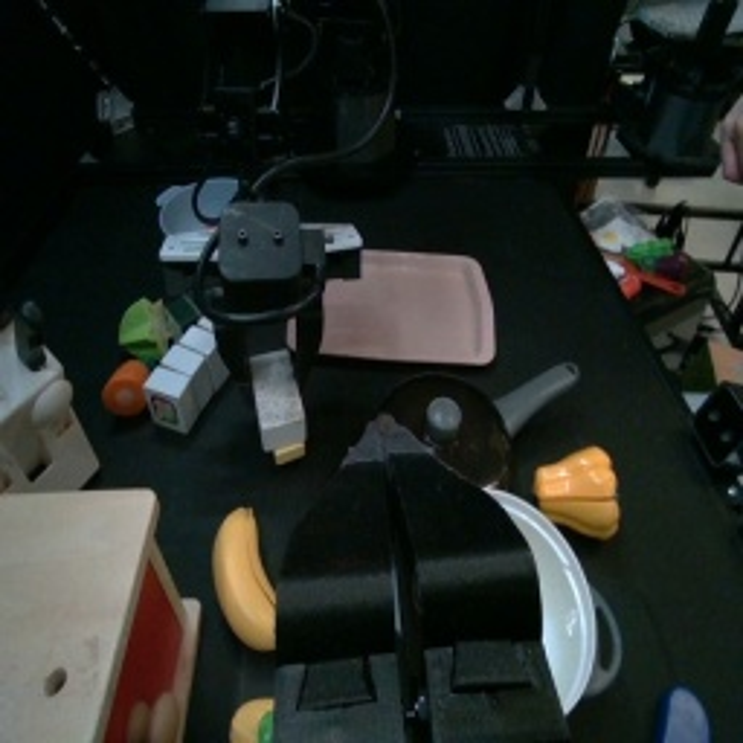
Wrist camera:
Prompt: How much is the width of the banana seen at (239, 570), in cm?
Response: 3.5 cm

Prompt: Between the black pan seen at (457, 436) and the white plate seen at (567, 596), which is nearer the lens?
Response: the white plate

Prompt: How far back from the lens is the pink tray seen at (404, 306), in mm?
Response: 502 mm

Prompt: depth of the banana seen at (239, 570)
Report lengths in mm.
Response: 302 mm

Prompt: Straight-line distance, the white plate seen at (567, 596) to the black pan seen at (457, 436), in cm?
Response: 11.5 cm

